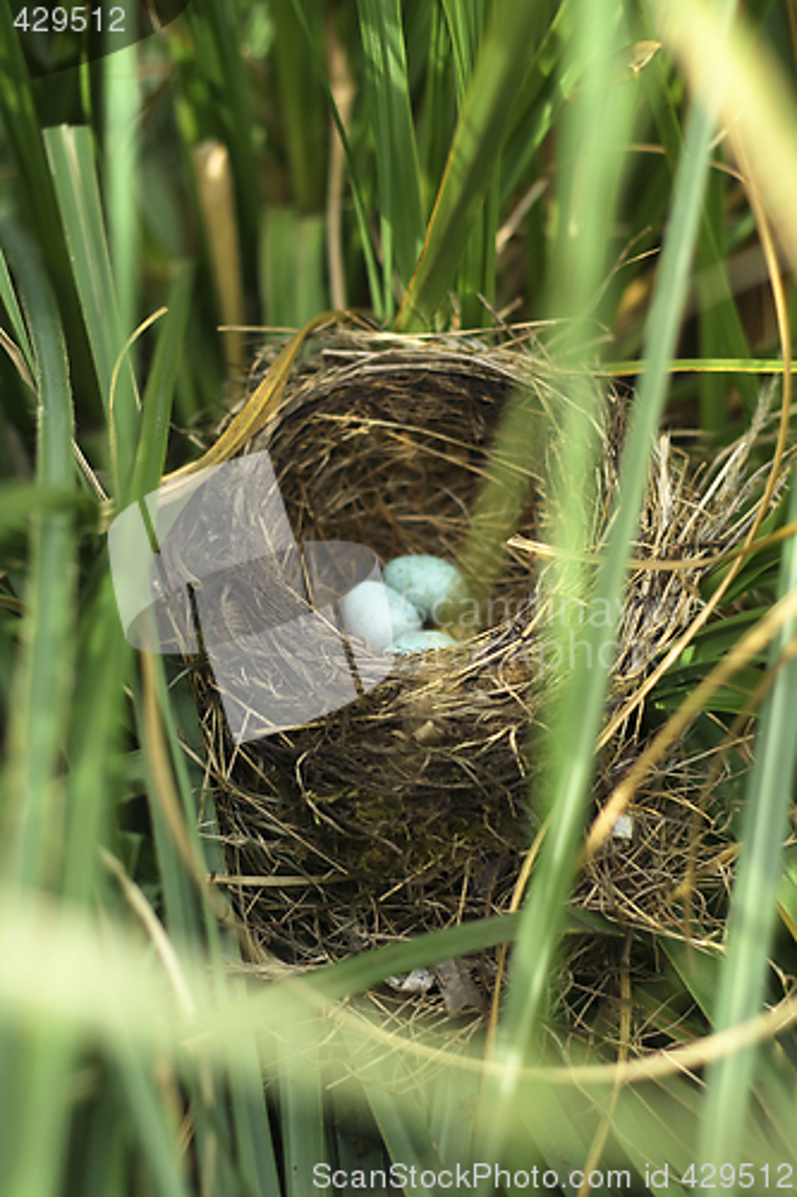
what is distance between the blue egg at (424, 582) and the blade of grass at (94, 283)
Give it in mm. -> 140 mm
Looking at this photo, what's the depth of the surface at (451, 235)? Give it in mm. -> 238 mm
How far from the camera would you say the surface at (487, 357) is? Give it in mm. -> 285 mm
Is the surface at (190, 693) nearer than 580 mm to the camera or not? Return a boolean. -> true
